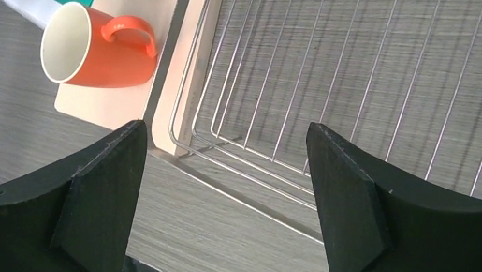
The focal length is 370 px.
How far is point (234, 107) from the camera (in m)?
0.381
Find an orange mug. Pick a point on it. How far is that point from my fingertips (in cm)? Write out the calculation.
Where the fingertips would meet: at (224, 132), depth ≈ 14.9 cm
Orange mug: at (92, 48), depth ≈ 34.0 cm
Forward = object depth - fingertip depth = 34.0 - 14.9 = 19.1 cm
Right of the fingertips ≈ -12.7 cm
Down from the fingertips ≈ -5.5 cm
Straight-line distance = √(forward² + right² + down²) = √(19.1² + (-12.7)² + (-5.5)²) = 23.6 cm
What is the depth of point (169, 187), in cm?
40.6
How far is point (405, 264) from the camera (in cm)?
6.6
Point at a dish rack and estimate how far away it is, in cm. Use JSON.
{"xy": [374, 15], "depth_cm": 32.6}
